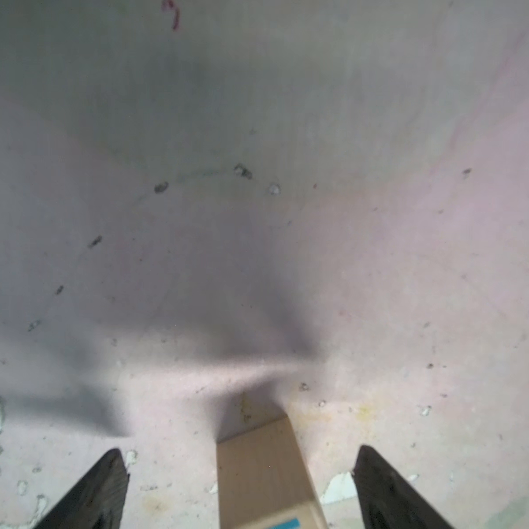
- offset from gripper axis to the wood block seen at column 267, row 494: 0.008 meters right; 0.004 meters down
